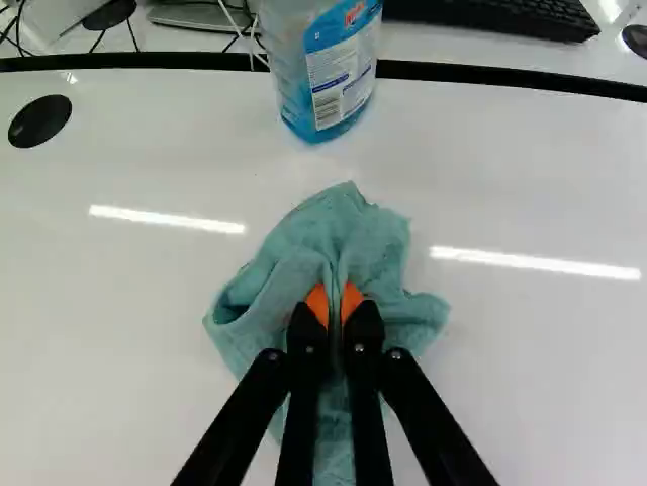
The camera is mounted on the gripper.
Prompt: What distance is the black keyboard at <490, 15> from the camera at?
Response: 30.7 centimetres or so.

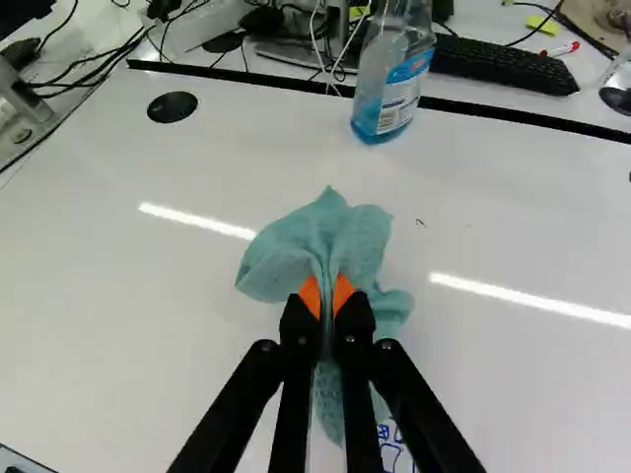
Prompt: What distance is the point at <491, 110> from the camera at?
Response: 41.7 centimetres or so.

